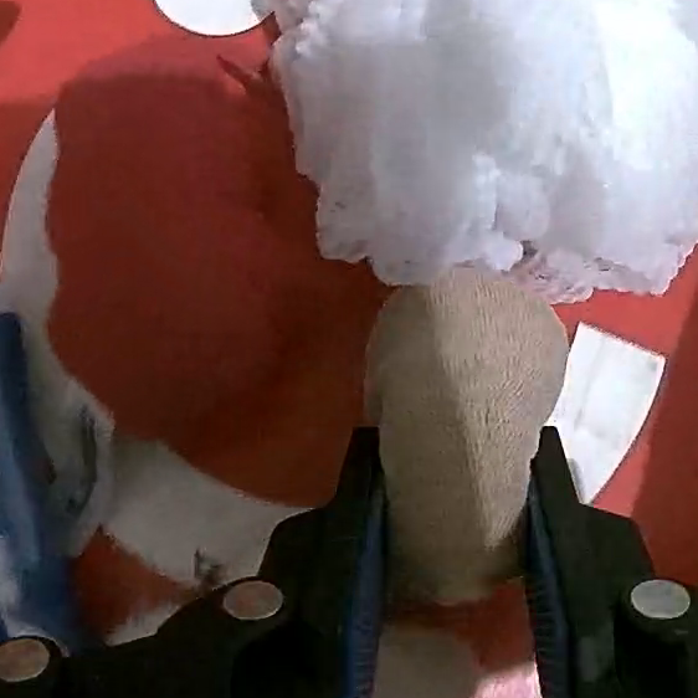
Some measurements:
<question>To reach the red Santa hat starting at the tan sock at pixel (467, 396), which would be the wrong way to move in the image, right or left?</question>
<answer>Right</answer>
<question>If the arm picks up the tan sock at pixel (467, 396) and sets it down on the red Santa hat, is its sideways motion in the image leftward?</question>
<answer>Yes</answer>
